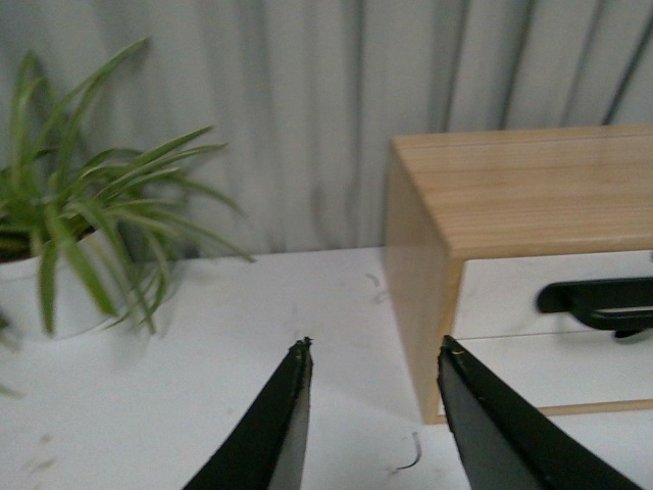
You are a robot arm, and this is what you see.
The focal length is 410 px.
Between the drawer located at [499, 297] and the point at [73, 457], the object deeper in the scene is the point at [73, 457].
